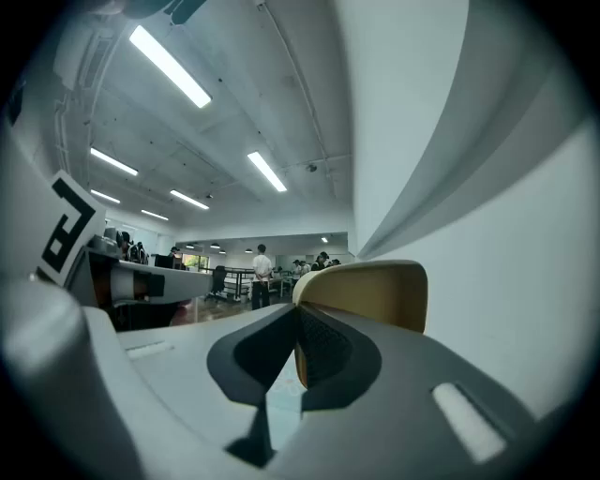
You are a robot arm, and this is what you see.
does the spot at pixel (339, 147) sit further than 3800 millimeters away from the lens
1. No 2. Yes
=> 1
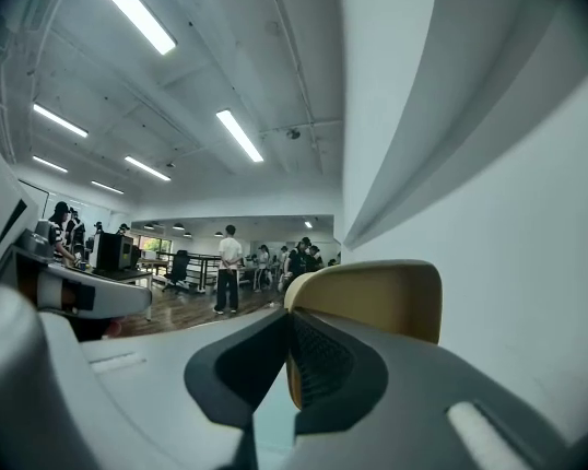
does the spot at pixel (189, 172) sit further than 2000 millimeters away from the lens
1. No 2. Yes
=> 2
